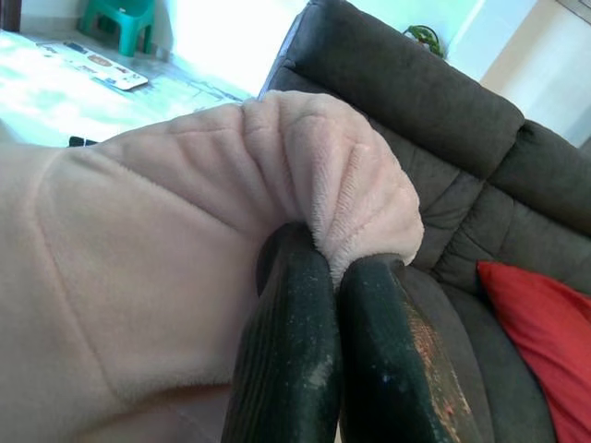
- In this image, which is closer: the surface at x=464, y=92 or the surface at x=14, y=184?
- The surface at x=14, y=184
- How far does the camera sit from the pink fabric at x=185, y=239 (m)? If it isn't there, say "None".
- ~0.103 m
